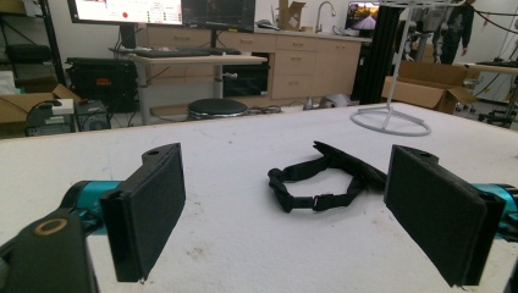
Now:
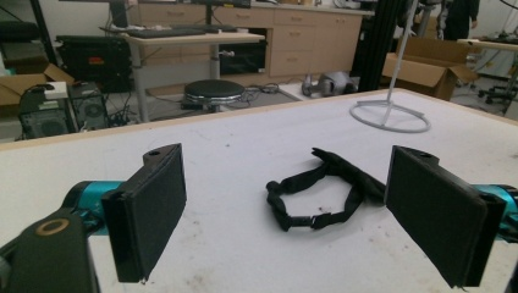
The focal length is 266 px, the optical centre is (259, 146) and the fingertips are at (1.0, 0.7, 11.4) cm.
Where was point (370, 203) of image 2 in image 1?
[372, 192]
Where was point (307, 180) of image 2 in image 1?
[309, 168]
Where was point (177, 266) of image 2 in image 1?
[178, 239]
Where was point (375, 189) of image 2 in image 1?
[377, 176]
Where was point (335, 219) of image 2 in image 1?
[337, 201]
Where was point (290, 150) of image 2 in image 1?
[292, 147]
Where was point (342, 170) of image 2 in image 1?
[344, 162]
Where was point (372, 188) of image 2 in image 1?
[374, 175]
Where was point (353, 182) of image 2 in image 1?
[355, 173]
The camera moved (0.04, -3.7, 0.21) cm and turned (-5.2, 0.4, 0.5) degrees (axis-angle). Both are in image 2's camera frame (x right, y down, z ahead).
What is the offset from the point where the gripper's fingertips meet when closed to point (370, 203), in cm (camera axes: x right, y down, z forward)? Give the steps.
In image 1: (372, 192)
Lens distortion: small
Without the rotation = (372, 192) rotated by (5.2, -0.4, -0.5) degrees = (369, 166)
Parallax in y = 166 - 203 = -37 px
Pixels from centre = 166 - 146 = 20 px
Depth = (focal length * move down - pixels from centre * move ahead) / parallax = (266 * (-3.7) - 20 * 0.21) / (-37) = (-984.2 - 4.2) / (-37) = -988.4 / (-37) = 26.7 cm
Right of the camera ~ 11.3 cm
Down from the camera ~ 5.8 cm
From the fingertips = (right, down, depth) - fingertips = (11.3, 5.8, 26.7) - (1.0, 0.7, 11.4) = (10.3, 5.1, 15.3) cm
Would closing now pinch that exact spot? no
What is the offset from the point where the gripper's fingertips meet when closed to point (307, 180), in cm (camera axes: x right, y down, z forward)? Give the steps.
In image 1: (309, 168)
Lens distortion: small
Without the rotation = (309, 168) rotated by (5.2, -0.4, -0.5) degrees = (307, 143)
Parallax in y = 143 - 180 = -37 px
Pixels from centre = 143 - 146 = -3 px
Depth = (focal length * move down - pixels from centre * move ahead) / parallax = (266 * (-3.7) - (-3) * 0.21) / (-37) = (-984.2 - (-0.63)) / (-37) = -983.57 / (-37) = 26.6 cm
Right of the camera = (x - centre x) * depth / focal length = (307 - 259) * 26.6 / 266 = 4.8 cm
Down from the camera = (y - centre y) * depth / focal length = (180 - 146) * 26.6 / 266 = 3.4 cm
From the fingertips = (right, down, depth) - fingertips = (4.8, 3.4, 26.6) - (1.0, 0.7, 11.4) = (3.8, 2.7, 15.2) cm
Would closing now pinch that exact spot? no
